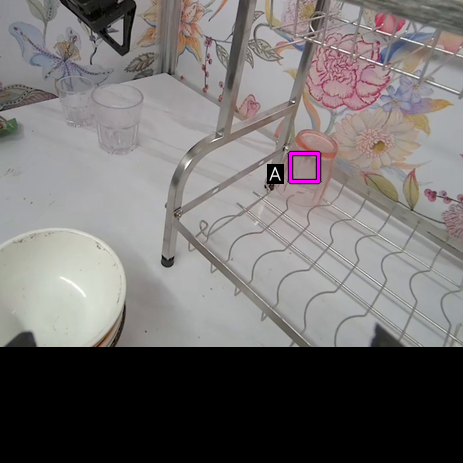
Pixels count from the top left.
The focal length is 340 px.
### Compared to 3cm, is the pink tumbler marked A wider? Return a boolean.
True

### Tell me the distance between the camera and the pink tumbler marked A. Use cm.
44.1cm

